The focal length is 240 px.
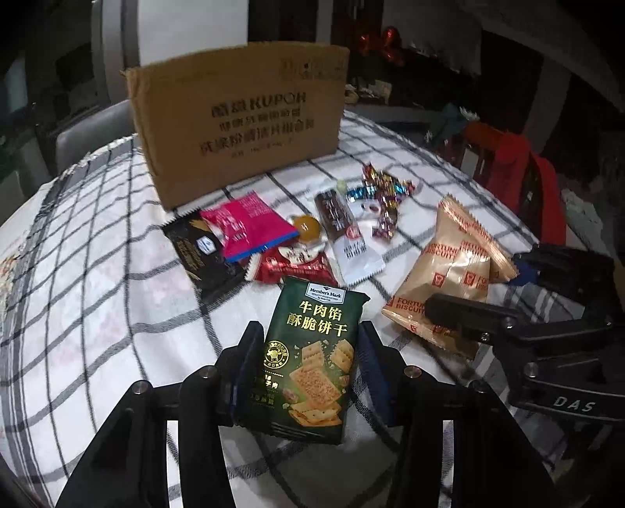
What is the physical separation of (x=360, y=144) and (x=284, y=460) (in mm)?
393

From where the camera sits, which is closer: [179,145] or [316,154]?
[179,145]

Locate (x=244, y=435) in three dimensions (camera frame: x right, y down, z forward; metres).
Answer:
(-0.035, 0.091, 0.103)

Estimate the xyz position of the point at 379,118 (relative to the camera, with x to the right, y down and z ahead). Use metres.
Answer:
(0.762, -1.596, 2.176)

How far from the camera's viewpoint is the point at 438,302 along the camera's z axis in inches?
4.28

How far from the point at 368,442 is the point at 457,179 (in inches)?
13.95

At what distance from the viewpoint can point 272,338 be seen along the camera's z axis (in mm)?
113

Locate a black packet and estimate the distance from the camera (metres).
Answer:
(195, 250), 0.172 metres

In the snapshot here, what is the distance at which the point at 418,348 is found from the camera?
14.1cm

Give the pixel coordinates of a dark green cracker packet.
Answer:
(313, 351)

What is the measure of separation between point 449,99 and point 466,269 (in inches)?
156.38

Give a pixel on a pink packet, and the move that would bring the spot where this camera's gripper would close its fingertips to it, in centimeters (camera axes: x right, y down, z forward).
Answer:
[250, 227], offset (-4.4, -6.3, 4.2)

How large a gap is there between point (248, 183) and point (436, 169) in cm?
27.5

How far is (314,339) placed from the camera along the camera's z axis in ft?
0.368

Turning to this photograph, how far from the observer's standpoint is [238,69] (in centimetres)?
15.1

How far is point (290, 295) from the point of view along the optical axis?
12.7 centimetres

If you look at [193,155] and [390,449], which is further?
[193,155]

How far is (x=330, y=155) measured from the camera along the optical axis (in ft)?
0.995

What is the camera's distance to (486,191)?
284 millimetres

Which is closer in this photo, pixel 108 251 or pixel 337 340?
pixel 337 340

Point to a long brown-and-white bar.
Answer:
(343, 238)

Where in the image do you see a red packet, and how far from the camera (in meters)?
[292, 265], 0.156 meters

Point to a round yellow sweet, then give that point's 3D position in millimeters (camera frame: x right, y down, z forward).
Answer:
[306,227], at (-2, -31, 189)
